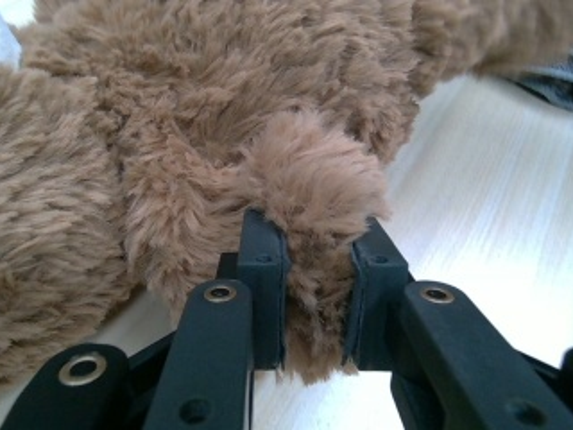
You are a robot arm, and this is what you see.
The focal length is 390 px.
what is distance of pixel <149, 316> to the camera -> approximately 16.4 cm
Say the depth of pixel <133, 61>. -> approximately 12.5 cm
depth from camera for pixel <156, 300> -> approximately 16.8 cm
I want to know how far pixel <308, 212> is from the camera. -> approximately 9.4 cm
Report the point-to-point distance between pixel <434, 301> and pixel <149, 316>. -> approximately 12.9 cm
Can you tell how far pixel <171, 296> is from the camera? -> approximately 11.7 cm
